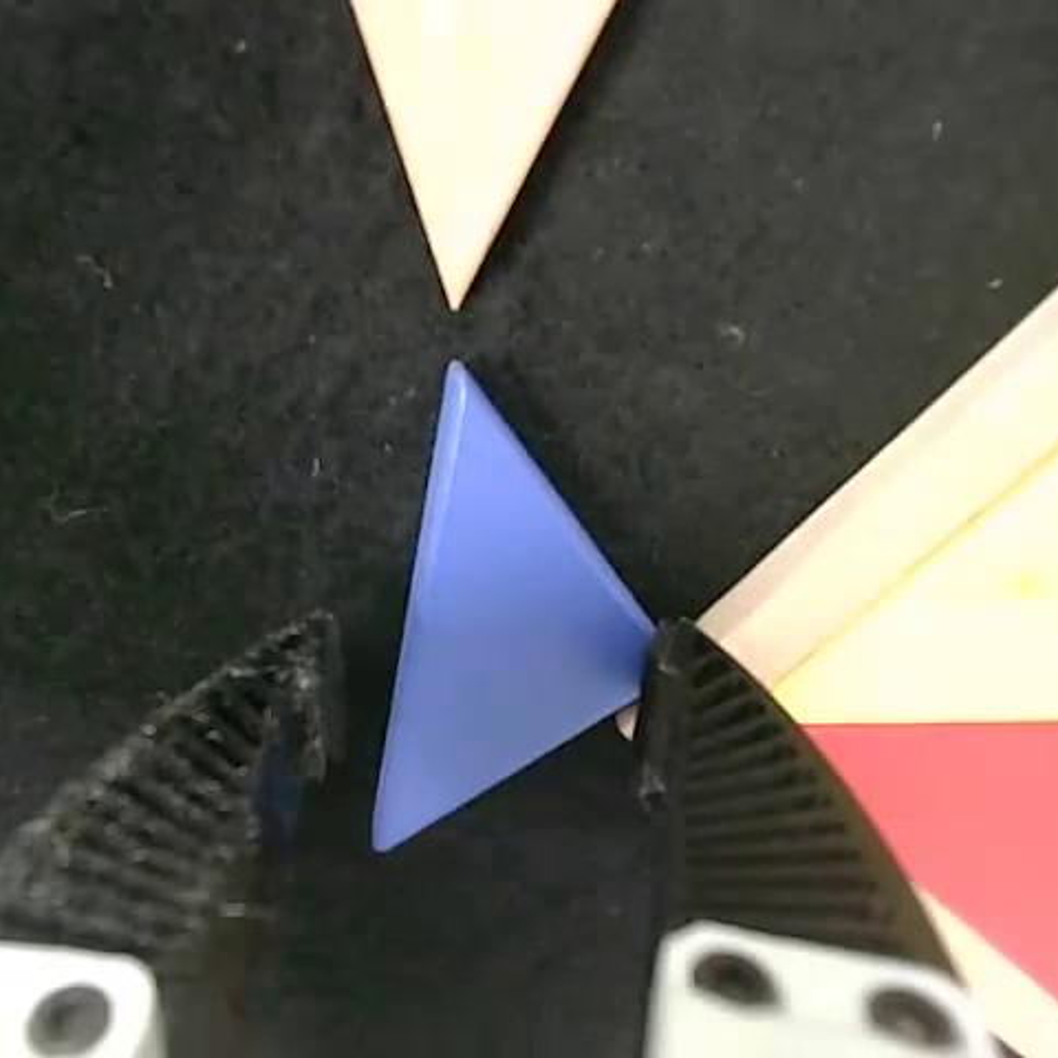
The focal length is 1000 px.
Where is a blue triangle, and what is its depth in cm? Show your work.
Position in the image: (525, 640)
Edge pixels: (409, 605), (647, 643)
Apparent size = √((647 - 409)² + (643 - 605)²) = 241 px
Real size ≈ 3.0 cm
Depth = focal length × real size / apparent size = 1000 × 3.0 / 241 = 12.4 cm
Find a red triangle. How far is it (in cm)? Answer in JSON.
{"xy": [1001, 816], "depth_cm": 13.7}
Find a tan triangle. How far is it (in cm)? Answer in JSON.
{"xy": [477, 76], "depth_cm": 10.4}
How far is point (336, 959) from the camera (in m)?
0.158
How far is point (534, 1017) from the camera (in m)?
0.160
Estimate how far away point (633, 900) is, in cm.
15.0
